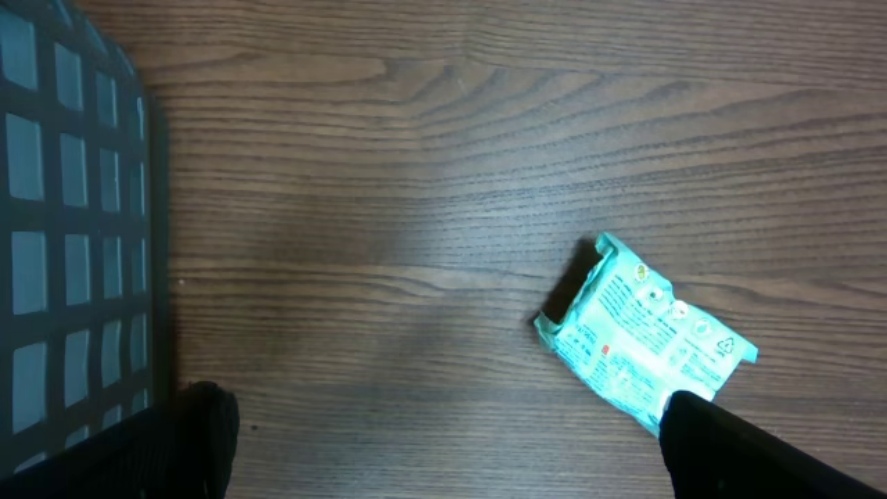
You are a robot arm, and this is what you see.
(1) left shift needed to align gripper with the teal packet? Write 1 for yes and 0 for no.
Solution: 0
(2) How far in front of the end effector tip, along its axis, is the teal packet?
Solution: 13.2 centimeters.
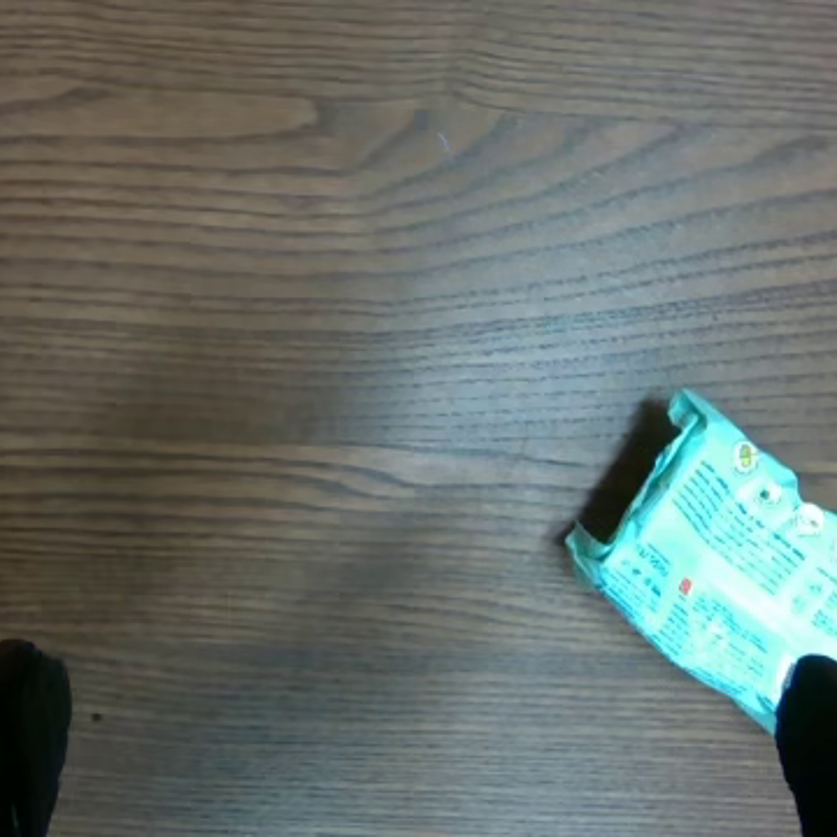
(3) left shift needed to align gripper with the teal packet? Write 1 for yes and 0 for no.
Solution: 0
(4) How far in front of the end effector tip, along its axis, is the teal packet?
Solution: 13.2 centimeters.
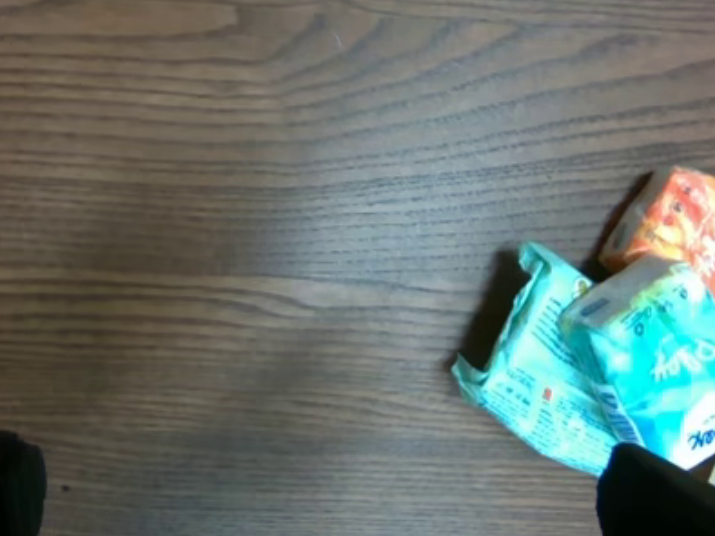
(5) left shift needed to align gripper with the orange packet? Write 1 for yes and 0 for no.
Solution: 0
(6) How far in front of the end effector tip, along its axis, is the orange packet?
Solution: 16.2 centimeters.
